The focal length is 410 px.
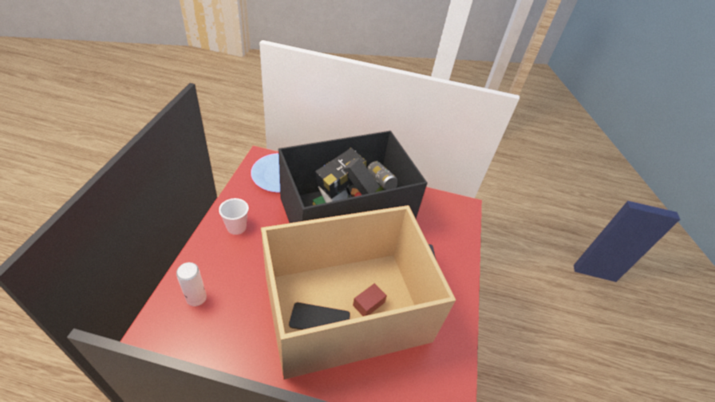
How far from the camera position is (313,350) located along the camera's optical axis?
36.37 inches

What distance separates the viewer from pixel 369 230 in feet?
3.795

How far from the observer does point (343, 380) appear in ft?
3.322

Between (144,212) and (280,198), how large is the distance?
43.7cm

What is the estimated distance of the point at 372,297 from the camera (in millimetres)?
1129

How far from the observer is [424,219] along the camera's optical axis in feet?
4.626

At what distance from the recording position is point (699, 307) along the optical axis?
2243 mm

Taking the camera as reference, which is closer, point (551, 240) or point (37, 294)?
point (37, 294)

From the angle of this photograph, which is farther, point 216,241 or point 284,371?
point 216,241

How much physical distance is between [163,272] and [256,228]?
0.515 meters

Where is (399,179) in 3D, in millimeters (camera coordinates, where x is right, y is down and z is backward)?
(139, -70, -1373)

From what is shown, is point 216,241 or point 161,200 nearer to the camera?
point 216,241

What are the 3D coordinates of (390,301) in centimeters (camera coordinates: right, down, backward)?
(9.4, 28.5, -117.5)

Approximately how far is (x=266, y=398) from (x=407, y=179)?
0.758 m

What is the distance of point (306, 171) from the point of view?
135.1 centimetres

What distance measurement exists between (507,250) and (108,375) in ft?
6.623

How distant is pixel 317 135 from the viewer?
1666mm
